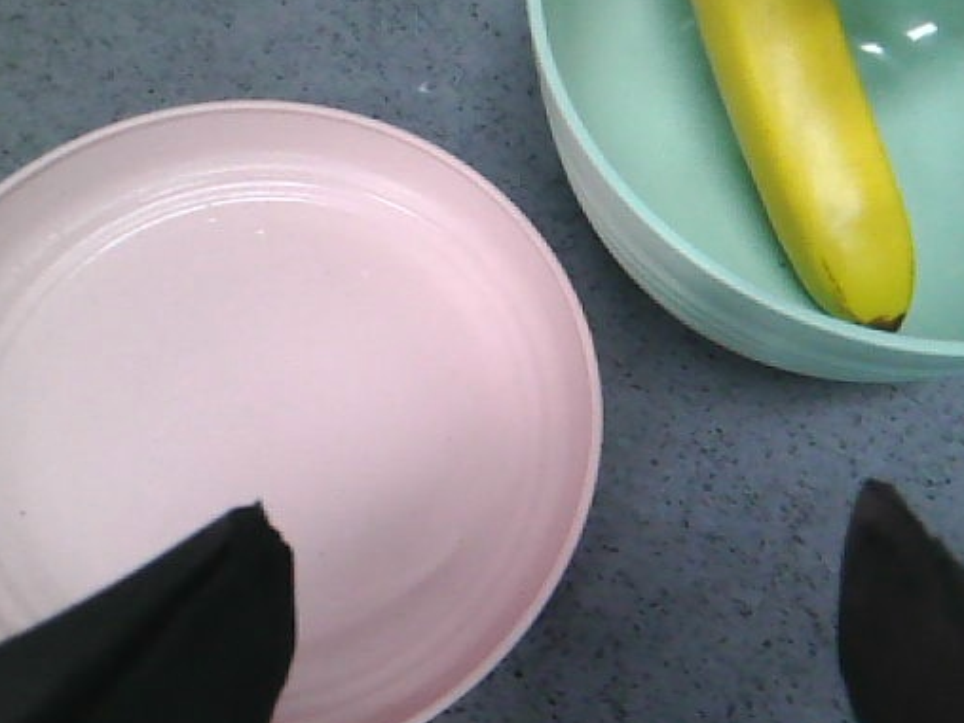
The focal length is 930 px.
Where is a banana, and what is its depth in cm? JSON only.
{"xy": [767, 16], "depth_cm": 27.4}
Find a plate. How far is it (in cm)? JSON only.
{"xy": [281, 306], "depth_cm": 29.1}
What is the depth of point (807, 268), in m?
0.29
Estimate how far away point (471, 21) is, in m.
0.34
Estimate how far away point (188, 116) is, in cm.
28.8
